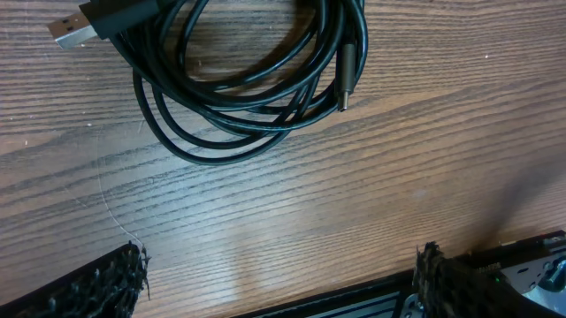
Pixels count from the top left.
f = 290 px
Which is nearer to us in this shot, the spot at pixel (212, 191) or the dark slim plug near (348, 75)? the dark slim plug near (348, 75)
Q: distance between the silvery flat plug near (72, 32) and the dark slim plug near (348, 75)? 10.5cm
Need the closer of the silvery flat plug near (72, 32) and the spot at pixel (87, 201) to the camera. the silvery flat plug near (72, 32)
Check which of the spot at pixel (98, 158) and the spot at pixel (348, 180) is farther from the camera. the spot at pixel (348, 180)
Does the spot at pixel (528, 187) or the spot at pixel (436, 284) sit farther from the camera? the spot at pixel (528, 187)
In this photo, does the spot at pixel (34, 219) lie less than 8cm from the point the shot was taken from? no
